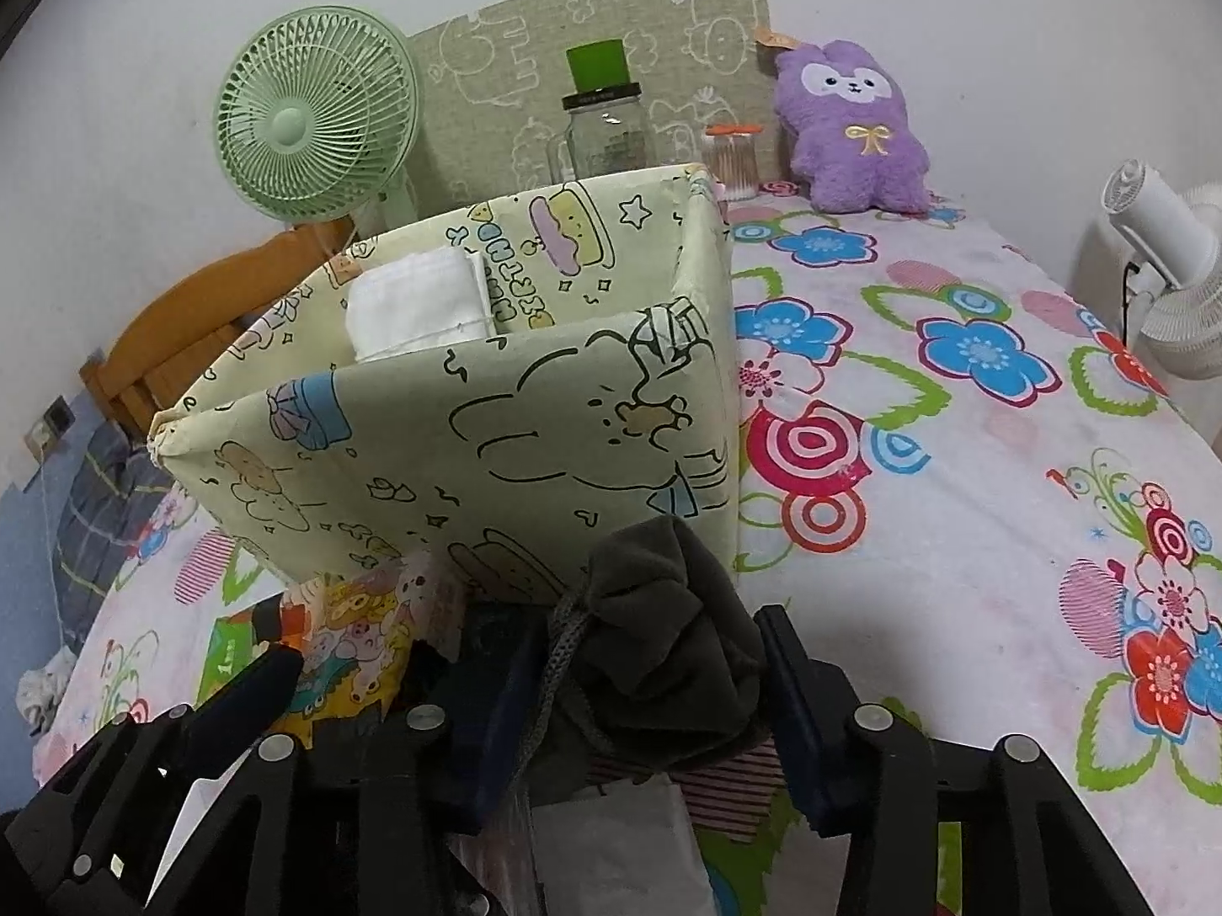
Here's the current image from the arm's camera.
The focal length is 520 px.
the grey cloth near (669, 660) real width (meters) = 0.037
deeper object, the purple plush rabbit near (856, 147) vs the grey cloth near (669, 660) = purple plush rabbit
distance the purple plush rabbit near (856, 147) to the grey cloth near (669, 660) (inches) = 18.3
